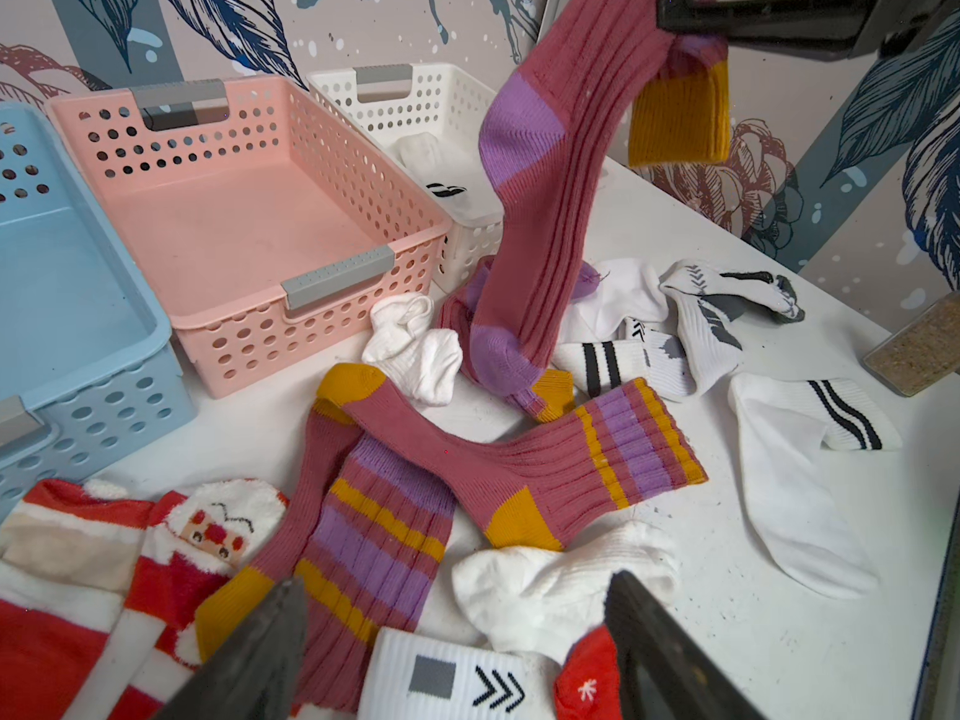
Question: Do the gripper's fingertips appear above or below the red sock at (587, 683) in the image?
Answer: above

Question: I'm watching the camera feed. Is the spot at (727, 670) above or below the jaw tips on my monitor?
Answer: below

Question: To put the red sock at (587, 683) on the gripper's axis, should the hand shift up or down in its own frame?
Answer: down

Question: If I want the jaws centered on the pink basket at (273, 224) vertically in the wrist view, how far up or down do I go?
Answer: up: 0.7cm

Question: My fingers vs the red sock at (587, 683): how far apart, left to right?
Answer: right: 7.2cm

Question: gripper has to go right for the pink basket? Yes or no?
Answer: no

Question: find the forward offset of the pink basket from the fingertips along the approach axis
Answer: 36.5cm

